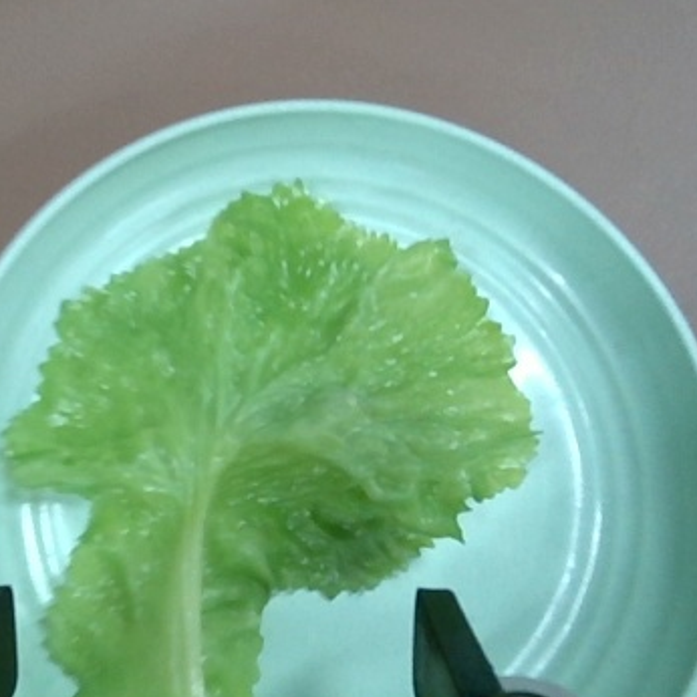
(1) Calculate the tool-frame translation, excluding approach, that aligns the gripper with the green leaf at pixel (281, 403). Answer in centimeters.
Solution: 1.5 centimeters right and 4.5 centimeters up.
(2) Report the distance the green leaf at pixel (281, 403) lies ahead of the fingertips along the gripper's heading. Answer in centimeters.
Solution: Approx. 3.6 centimeters.
